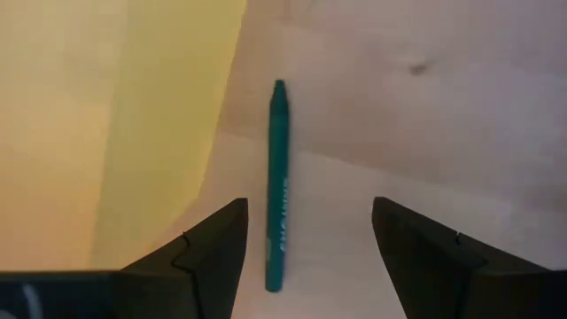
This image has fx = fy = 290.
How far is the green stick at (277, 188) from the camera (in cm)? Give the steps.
Real span ≈ 9.1 cm
Edge pixels: (275, 292), (280, 80)
Span in pixels = √((280 - 275)² + (292 - 80)²) = 212 px
Distance = focal length × real span / span in pixels = 290 × 9.1 / 212 = 12.4 cm
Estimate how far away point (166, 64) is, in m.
0.120
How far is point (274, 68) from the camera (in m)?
0.113
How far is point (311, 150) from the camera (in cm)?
11.6
